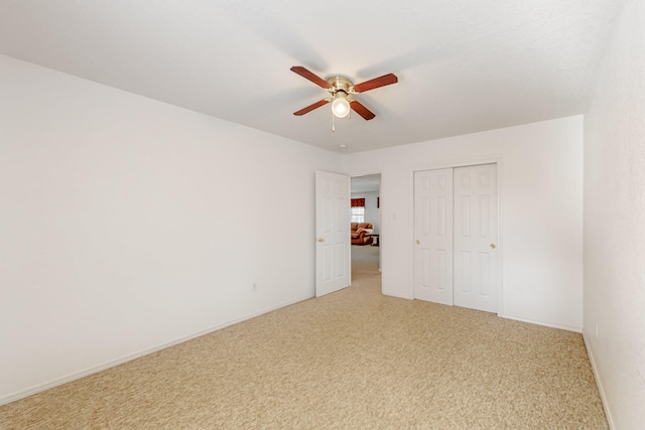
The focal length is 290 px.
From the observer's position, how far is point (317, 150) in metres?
4.67

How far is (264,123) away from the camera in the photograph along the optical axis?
137 inches

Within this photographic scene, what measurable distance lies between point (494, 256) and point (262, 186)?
3.20 meters

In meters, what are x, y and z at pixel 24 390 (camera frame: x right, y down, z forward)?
(-2.18, 1.29, 2.09)

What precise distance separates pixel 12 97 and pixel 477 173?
4.76 metres

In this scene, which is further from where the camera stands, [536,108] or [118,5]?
[536,108]

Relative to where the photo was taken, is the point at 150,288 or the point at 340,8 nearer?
the point at 340,8

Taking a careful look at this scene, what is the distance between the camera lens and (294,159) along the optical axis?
4277 millimetres

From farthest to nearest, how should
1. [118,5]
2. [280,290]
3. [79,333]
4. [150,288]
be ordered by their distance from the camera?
[280,290] > [150,288] > [79,333] > [118,5]

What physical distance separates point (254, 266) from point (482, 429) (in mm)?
2780

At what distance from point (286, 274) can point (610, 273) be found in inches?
131

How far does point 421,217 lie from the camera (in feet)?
14.4

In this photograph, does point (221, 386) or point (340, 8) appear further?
point (221, 386)

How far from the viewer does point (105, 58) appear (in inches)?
81.0

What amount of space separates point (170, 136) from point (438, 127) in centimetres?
310

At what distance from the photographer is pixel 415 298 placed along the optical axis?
14.4ft

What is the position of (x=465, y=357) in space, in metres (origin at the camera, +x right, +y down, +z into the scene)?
(1.30, 1.30, 2.60)

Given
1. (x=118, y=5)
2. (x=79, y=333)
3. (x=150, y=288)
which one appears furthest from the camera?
(x=150, y=288)

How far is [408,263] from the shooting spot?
4449 millimetres

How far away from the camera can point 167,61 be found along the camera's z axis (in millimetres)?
2092

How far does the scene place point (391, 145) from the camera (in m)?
4.51

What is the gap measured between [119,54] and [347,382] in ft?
9.65

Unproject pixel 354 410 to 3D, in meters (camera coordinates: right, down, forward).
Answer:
(0.21, 1.32, 1.93)
